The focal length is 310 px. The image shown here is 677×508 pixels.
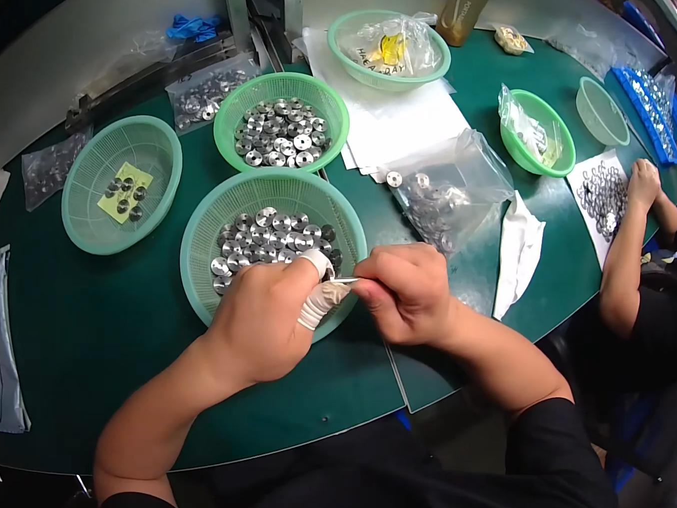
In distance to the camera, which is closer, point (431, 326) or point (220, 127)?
point (431, 326)

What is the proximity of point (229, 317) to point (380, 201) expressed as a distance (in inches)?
9.93

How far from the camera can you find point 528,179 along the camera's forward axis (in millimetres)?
451

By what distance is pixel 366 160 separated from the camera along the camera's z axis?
39.8cm

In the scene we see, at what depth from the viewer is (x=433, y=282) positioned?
0.227m

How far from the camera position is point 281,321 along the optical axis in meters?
0.203

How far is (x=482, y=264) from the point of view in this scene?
0.386 meters

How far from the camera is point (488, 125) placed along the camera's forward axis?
0.441 metres

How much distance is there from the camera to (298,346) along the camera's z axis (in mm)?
212

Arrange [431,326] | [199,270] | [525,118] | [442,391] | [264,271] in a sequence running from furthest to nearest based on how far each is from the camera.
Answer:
[525,118], [442,391], [199,270], [431,326], [264,271]

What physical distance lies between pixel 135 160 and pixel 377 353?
1.400 feet

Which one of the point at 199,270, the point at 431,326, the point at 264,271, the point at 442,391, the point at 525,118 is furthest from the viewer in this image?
the point at 525,118

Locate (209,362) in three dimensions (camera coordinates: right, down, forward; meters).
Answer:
(-0.097, 0.083, 0.208)

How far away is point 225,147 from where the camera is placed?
33.5cm

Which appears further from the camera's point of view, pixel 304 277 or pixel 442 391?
pixel 442 391

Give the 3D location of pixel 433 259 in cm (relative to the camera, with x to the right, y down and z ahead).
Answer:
(7.7, 0.4, 24.1)

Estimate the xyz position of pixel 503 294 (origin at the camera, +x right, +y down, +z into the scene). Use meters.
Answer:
(0.230, 0.056, 0.380)

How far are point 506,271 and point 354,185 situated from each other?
0.803 feet

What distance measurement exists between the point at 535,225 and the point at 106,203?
2.092 ft

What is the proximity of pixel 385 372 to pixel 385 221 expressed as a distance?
18.7 cm

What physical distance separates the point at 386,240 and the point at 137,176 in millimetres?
355

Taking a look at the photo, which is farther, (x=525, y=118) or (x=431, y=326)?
(x=525, y=118)

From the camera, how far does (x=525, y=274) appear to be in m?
0.387
